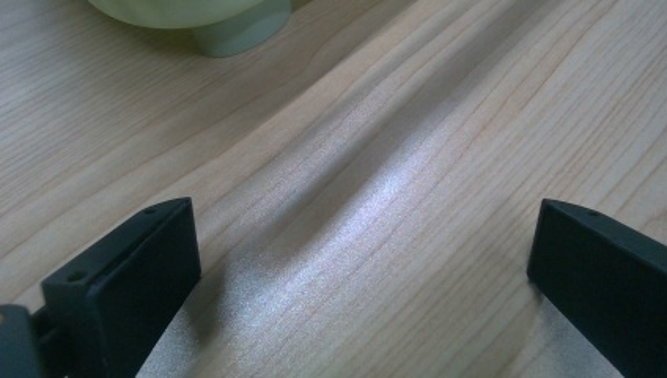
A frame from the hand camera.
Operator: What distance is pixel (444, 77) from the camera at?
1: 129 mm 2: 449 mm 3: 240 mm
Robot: 1
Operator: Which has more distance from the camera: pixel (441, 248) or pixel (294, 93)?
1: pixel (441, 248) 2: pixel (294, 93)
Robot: 2
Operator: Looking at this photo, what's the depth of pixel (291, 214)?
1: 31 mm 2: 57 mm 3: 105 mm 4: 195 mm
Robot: 3
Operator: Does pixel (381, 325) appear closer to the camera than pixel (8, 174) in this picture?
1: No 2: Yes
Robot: 2
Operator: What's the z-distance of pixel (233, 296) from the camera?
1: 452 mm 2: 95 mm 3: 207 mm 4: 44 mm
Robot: 2
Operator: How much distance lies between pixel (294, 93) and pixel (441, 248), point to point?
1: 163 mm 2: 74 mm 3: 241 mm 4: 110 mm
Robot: 2
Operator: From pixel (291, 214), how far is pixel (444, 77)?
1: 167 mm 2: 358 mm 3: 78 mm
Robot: 3
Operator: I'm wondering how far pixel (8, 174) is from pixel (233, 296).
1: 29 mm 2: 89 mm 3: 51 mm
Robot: 2
